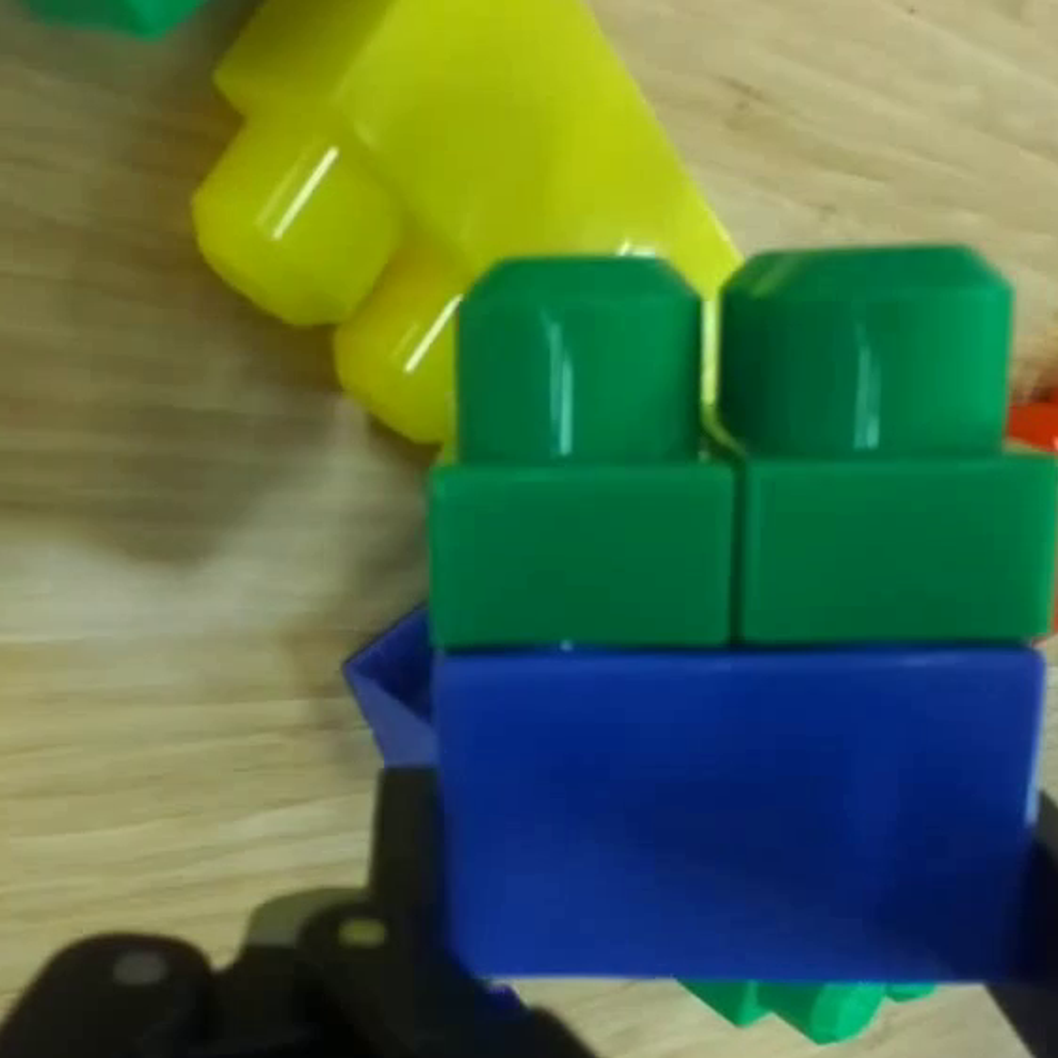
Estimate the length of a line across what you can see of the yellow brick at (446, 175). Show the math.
Physical size ≈ 6.2 cm
Edges: (247, 298), (624, 67)
Size in pixels = √((624 - 247)² + (298 - 67)²) = 442 px
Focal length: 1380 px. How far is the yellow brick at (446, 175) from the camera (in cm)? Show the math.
Distance = focal length × physical size / size in pixels = 1380 × 6.2 / 442 = 19.4 cm
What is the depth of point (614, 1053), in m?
0.374
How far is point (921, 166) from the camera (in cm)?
29.6
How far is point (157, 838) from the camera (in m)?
0.242
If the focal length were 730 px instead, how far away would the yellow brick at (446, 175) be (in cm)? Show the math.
Distance = focal length × physical size / size in pixels = 730 × 6.2 / 442 = 10.2 cm
